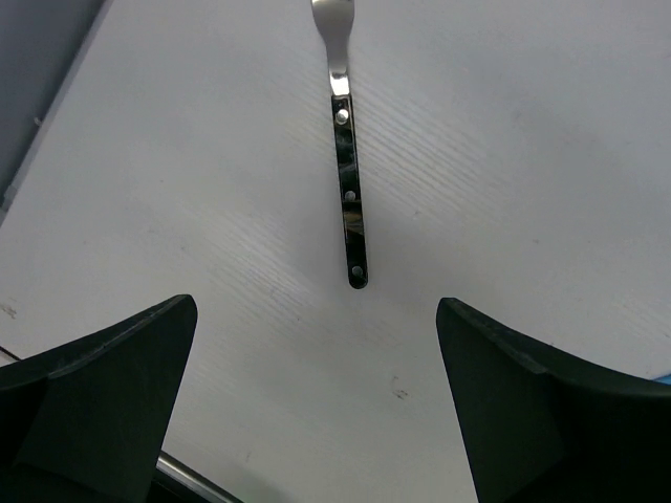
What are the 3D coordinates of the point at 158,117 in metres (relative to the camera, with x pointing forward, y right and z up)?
(0.253, -0.107, 0.087)

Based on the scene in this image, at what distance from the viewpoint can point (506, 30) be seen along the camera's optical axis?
0.754 ft

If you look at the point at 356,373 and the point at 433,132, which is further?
the point at 356,373

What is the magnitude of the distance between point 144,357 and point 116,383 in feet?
0.046

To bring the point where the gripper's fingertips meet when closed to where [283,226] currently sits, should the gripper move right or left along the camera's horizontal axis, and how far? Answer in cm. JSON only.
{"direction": "left", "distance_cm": 2.5}

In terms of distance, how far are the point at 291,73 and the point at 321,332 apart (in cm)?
16.1

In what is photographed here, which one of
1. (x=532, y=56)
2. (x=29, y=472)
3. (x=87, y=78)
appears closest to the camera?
(x=29, y=472)

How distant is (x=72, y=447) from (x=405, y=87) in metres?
0.231

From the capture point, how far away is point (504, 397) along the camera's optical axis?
3.61 inches

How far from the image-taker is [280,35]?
23.9 centimetres

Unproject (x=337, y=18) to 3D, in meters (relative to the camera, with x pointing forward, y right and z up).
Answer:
(0.234, 0.003, 0.138)

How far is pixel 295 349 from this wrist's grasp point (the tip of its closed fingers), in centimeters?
13.1

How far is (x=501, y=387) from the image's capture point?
93mm

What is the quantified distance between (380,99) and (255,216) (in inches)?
4.09

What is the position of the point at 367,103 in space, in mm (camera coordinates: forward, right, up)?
(242, 21, 92)

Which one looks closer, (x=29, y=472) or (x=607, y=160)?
(x=29, y=472)

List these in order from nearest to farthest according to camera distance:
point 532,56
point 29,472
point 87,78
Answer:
point 29,472, point 532,56, point 87,78

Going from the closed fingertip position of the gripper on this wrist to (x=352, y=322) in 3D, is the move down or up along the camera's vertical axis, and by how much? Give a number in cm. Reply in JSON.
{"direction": "down", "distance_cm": 2.5}

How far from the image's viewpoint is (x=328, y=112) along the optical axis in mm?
245

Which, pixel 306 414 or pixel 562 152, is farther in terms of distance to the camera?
pixel 306 414

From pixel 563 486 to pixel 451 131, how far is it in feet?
0.679

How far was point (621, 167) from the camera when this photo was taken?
238mm

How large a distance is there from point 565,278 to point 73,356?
0.258 m

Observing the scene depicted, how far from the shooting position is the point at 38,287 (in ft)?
0.913

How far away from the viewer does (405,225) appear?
25.3 centimetres

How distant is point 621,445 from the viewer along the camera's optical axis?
5.6 cm

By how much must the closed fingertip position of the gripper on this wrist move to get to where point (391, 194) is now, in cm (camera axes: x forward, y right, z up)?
(10.1, 4.2, 5.6)
